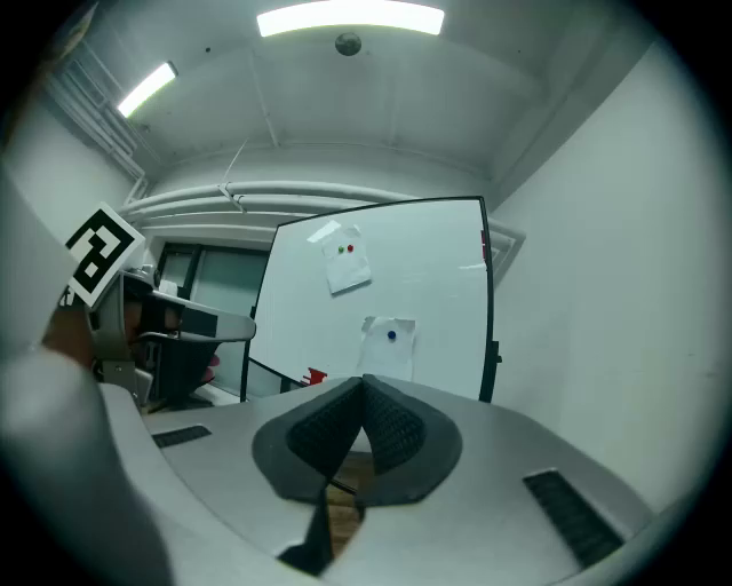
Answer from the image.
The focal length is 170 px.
- depth of the spot at (319,206) (meters): 1.289
- the spot at (293,256) camera range (meters): 0.912
- the spot at (380,279) camera range (meters): 0.673
- estimated depth of the spot at (474,346) (meters): 0.483
- viewer distance to the spot at (455,228) (meters): 0.602
- the spot at (225,347) distance from lens (meters): 1.552
- sensor-to-spot at (368,240) distance (meters): 0.741
- point-to-point distance the spot at (380,279)–the spot at (293,256) (meters): 0.538
